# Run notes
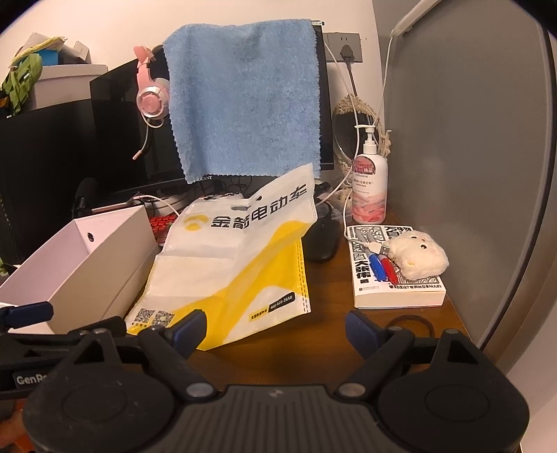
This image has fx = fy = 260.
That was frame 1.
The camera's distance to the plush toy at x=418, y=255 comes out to twenty-nine centimetres.
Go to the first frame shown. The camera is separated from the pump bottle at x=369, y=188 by forty-five centimetres.
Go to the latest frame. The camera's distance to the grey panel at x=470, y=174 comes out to twenty-four centimetres.
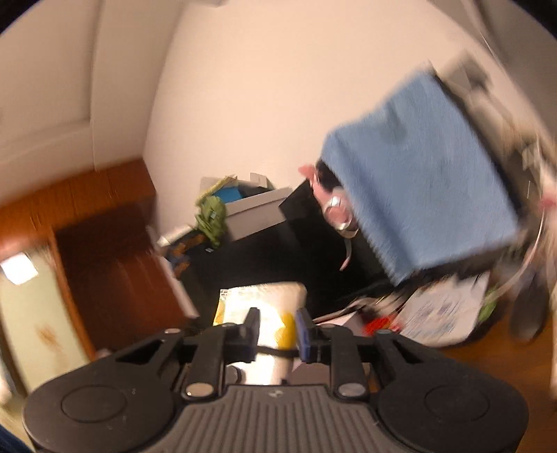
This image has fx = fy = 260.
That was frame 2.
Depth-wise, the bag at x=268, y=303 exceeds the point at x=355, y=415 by eighteen centimetres.
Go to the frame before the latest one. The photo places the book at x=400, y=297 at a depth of twenty-nine centimetres.
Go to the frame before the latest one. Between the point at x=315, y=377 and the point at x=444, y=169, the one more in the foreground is the point at x=315, y=377.
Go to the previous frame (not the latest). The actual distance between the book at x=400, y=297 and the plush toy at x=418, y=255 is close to six centimetres.
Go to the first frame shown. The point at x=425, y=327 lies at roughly twenty-seven centimetres from the camera.
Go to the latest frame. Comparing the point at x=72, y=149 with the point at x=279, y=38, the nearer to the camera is the point at x=279, y=38.
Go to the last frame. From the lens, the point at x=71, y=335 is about one hundred forty-one centimetres away.
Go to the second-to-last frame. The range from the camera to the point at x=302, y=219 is thirty-five centimetres.
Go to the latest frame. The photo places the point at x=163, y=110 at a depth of one hundred forty-nine centimetres.
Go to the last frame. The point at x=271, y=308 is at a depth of twenty-two centimetres.
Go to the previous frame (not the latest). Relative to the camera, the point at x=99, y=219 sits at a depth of forty-four centimetres.
